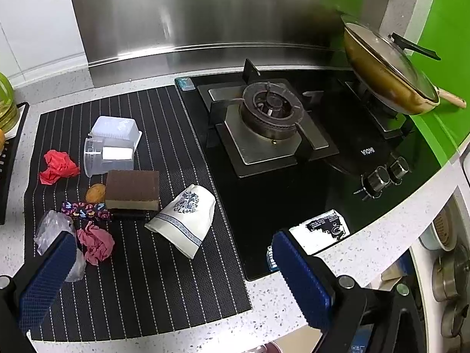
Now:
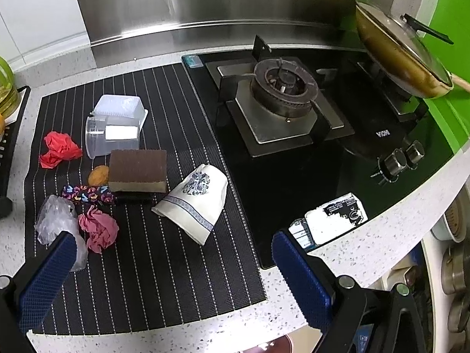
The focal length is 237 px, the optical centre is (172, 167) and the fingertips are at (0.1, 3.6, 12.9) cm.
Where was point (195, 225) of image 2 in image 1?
[185, 240]
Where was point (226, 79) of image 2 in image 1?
[216, 104]
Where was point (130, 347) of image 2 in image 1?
[125, 352]
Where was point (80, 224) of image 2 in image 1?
[78, 238]
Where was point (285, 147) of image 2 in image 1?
[270, 167]
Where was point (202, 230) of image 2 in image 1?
[192, 245]
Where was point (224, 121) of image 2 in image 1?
[214, 143]
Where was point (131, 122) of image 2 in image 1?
[126, 144]
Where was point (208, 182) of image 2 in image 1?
[197, 201]
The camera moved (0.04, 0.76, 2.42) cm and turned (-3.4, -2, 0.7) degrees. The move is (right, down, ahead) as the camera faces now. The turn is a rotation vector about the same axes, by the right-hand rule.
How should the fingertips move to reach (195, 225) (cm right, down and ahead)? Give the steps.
Same point in image 1: (185, 240)
Lens distortion: small
Without the rotation = (185, 240) rotated by (3.4, 2, -0.7) degrees = (194, 225)
Parallax in x = 194 - 195 = -1 px, too small to triangulate
Depth by eye: about 25.7 cm
Right of the camera: about 2.6 cm
Down from the camera: about 6.5 cm
From the fingertips = (right, down, depth) - fingertips = (2.6, 6.5, 25.7) - (0.1, 3.6, 12.9) = (2.5, 2.9, 12.8) cm
Would the fingertips close on that exact spot? no
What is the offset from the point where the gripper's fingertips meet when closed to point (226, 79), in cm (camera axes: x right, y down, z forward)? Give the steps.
Same point in image 1: (216, 104)
Lens distortion: small
Without the rotation = (216, 104) rotated by (3.4, 2, -0.7) degrees = (225, 88)
Parallax in y = 88 - 79 = 9 px, too small to triangulate
Depth by eye: about 32.5 cm
Right of the camera: about 8.0 cm
Down from the camera: about -12.8 cm
From the fingertips = (right, down, depth) - fingertips = (8.0, -12.8, 32.5) - (0.1, 3.6, 12.9) = (7.9, -16.4, 19.6) cm
Would the fingertips close on that exact spot? no
